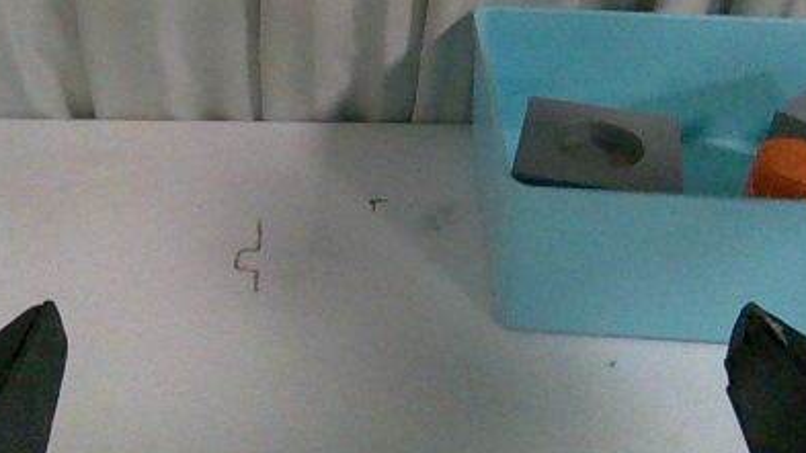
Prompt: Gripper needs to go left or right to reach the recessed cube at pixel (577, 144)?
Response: Right.

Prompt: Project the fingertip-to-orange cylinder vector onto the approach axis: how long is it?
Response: 31.3 cm.

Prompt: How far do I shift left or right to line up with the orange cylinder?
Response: Right 26.9 cm.

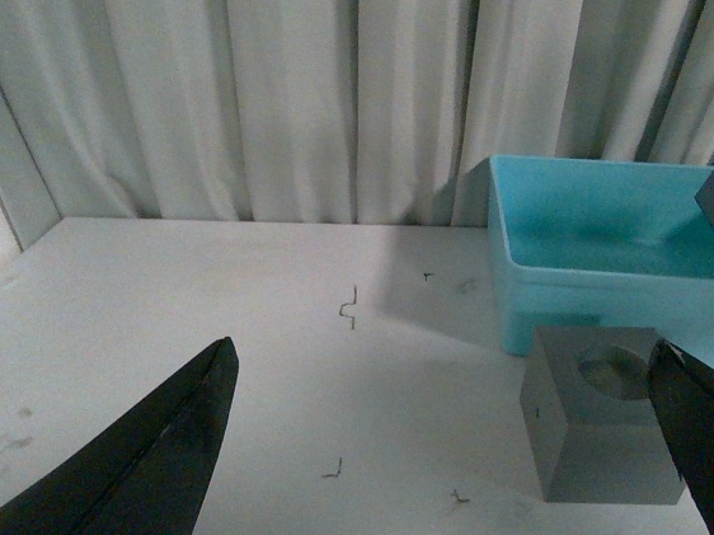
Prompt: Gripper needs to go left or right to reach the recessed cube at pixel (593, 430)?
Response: Right.

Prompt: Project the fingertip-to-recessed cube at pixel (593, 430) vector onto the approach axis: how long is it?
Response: 12.6 cm.

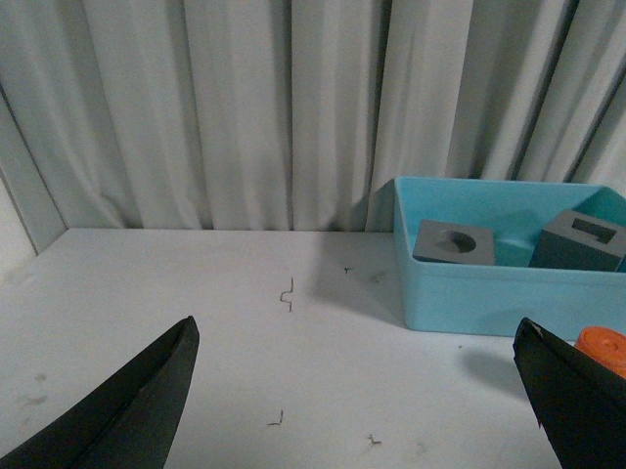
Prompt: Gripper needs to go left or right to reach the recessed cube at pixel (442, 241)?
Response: Right.

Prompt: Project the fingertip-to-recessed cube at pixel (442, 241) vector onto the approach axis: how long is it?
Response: 34.4 cm.

